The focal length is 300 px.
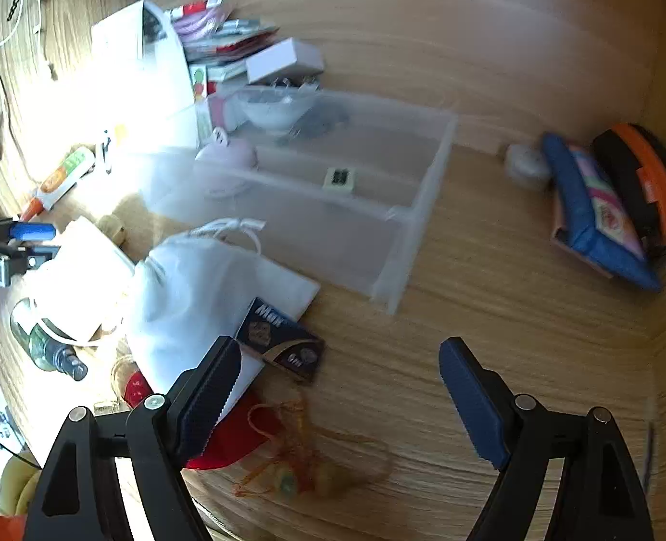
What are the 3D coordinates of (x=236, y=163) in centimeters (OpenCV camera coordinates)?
(-8.2, -8.9, 23.0)

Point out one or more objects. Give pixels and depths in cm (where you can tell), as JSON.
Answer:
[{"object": "white drawstring bag", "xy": [198, 292], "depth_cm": 14.0}, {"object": "small green block", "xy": [337, 179], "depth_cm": 23.7}, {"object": "small dark box", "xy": [285, 344], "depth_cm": 14.4}, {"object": "clear plastic bin", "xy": [391, 244]}]

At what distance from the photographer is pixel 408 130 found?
0.230m

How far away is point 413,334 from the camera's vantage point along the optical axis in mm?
169

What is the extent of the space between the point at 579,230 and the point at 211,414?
0.807 ft

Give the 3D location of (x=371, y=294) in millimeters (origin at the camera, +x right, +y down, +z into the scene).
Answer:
(23, 14, 178)

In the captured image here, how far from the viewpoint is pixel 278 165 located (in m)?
0.281

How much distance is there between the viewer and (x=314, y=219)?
147mm

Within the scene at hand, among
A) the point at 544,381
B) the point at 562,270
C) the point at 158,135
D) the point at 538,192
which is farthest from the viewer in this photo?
the point at 538,192

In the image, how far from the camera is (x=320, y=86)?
0.331m

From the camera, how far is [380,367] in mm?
156

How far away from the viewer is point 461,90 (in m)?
0.272

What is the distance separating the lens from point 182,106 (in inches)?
11.31

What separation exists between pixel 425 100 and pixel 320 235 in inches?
10.27

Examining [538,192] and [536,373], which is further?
[538,192]

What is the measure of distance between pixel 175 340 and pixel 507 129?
0.380 m

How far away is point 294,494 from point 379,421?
0.057m

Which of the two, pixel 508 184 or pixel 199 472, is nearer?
pixel 199 472
